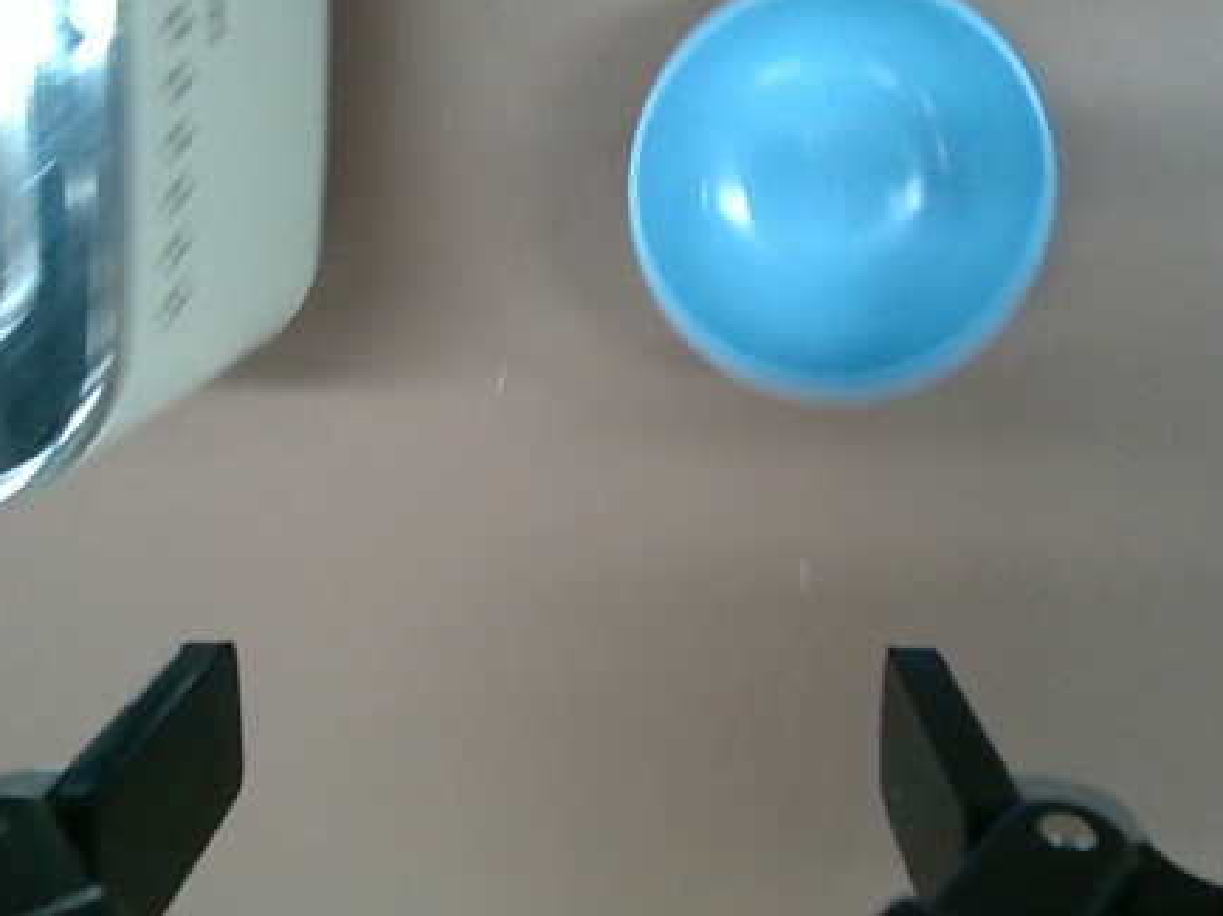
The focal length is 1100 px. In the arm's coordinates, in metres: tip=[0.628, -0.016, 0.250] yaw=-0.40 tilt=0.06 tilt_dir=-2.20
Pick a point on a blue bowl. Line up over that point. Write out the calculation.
Blue bowl: at (846, 178)
Where the gripper would land: (610, 372)
Gap right in the image ≈ 0.084 m
Gap up in the image ≈ 0.070 m
Image right, in the arm's axes = (cos(yaw), sin(yaw)) = (cos(-0.40), sin(-0.40)) = (0.921, -0.389)
Image up, in the arm's axes = (-sin(yaw), cos(yaw)) = (0.389, 0.921)
Move = gap right × image right + gap up × image up = 0.084 × (0.921, -0.389) + 0.070 × (0.389, 0.921) = (0.105, 0.032) m
New position = tip + move = (0.628, -0.016) + (0.105, 0.032) = (0.733, 0.016) m
Distance to move = √(0.105² + 0.032²) = 0.110 m
Lined up to begin with (within 0.02 m)? 0.110 ≥ 0.02, so no
